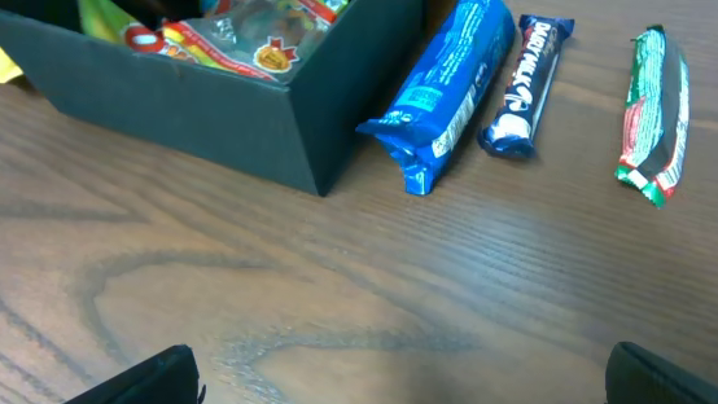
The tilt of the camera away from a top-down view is 36 degrees.
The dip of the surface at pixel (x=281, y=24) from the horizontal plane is 23 degrees.
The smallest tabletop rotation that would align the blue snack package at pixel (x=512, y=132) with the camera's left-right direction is 65 degrees.
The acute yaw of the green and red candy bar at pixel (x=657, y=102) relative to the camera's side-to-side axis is 66 degrees.
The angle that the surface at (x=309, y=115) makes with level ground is 89 degrees.
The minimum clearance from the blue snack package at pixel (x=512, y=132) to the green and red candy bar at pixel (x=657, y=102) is 4.2 cm.
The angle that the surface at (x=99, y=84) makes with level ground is 86 degrees.
